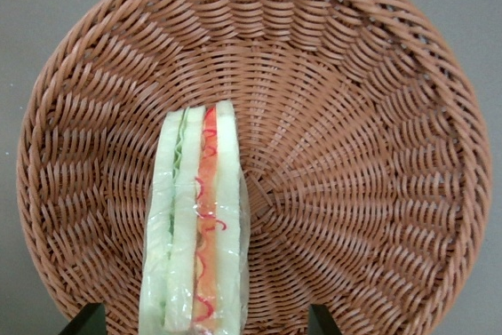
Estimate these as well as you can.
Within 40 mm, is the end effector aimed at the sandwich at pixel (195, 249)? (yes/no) yes
